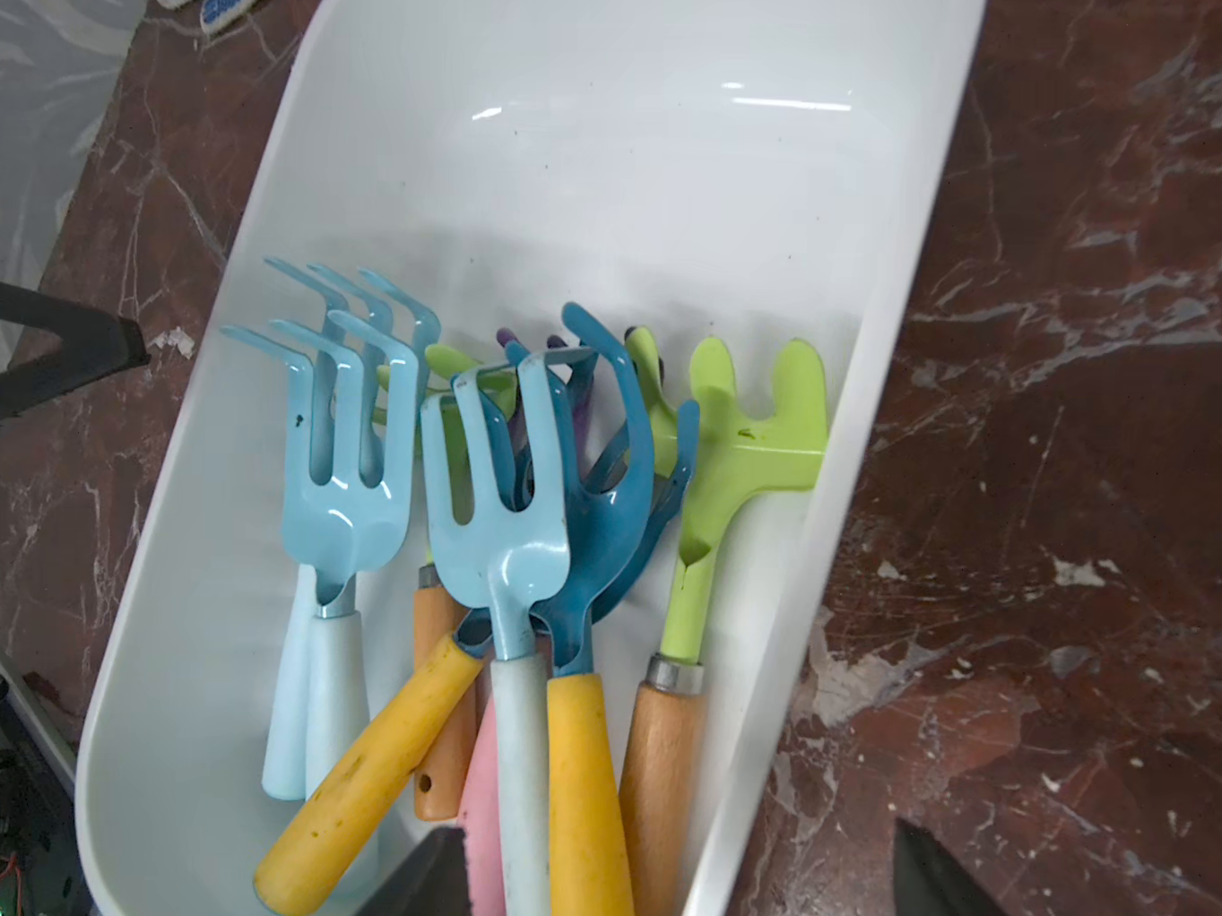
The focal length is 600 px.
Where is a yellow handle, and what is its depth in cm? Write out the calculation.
Location: (330, 830)
Edges: (341, 758), (396, 798)
Size in pixels = √((396 - 341)² + (798 - 758)²) = 68 px
Actual size ≈ 2.2 cm
Distance from the camera = focal length × actual size / size in pixels = 600 × 2.2 / 68 = 19.4 cm
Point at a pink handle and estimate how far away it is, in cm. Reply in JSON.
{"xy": [480, 804], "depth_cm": 20.9}
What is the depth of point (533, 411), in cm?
19.6
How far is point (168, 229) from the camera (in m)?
0.404
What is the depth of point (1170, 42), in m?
0.180
